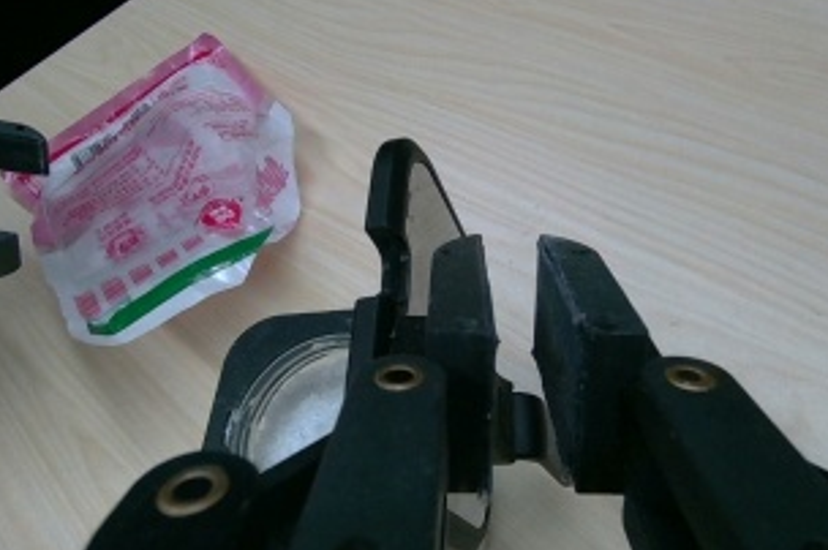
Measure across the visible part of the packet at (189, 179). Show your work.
Physical span ≈ 14.9 cm
Opposite edges: (47, 280), (288, 111)
Span in the image = √((288 − 47)² + (280 − 111)²) = 294 px
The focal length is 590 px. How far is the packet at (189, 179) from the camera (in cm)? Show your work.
Depth = focal length × physical span / span in the image = 590 × 14.9 / 294 = 29.9 cm
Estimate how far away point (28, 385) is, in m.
0.294
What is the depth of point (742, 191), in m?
0.286
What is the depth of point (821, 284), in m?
0.253
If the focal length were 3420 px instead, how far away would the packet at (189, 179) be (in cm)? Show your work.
Depth = focal length × physical span / span in the image = 3420 × 14.9 / 294 = 173.3 cm
